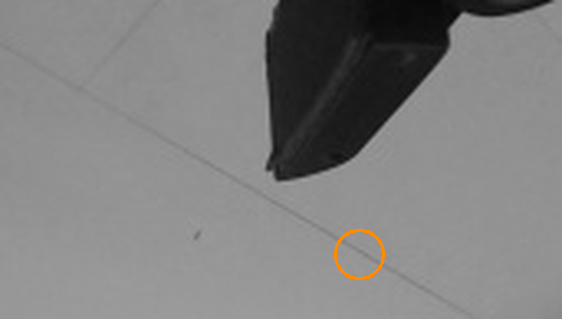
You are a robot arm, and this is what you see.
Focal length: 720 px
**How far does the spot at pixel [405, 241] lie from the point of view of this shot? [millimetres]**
274 mm

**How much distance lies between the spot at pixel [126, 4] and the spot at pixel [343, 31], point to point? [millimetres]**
114 mm

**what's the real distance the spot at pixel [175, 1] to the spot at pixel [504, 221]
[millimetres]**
159 mm

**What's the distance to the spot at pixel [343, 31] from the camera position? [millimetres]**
76 mm

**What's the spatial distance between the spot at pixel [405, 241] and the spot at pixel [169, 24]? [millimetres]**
132 mm

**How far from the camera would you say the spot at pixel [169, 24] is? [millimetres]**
185 mm

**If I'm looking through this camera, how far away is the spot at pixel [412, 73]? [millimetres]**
79 mm

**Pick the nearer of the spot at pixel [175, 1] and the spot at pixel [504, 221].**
The spot at pixel [175, 1]

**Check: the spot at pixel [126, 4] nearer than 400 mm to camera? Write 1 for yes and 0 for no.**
1

